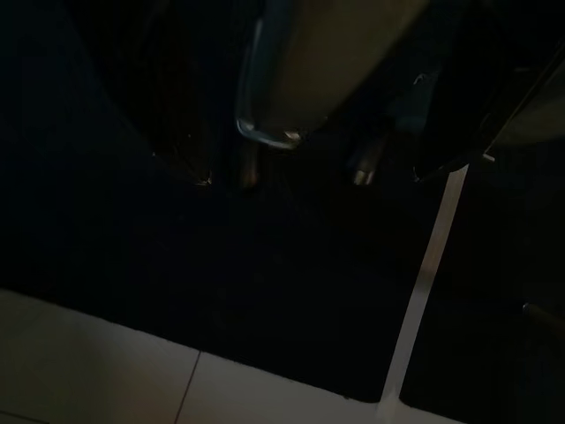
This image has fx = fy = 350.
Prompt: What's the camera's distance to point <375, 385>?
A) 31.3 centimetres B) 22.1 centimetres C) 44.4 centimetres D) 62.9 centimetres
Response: D) 62.9 centimetres

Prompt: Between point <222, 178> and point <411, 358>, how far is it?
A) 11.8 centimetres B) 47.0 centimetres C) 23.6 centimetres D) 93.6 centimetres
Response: B) 47.0 centimetres

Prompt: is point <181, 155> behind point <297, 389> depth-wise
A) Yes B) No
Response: B) No

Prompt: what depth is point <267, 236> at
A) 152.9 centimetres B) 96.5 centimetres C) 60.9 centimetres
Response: C) 60.9 centimetres

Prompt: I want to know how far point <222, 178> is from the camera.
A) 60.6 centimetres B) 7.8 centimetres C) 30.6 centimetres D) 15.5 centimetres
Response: A) 60.6 centimetres

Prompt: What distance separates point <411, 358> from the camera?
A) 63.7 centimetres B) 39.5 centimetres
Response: A) 63.7 centimetres

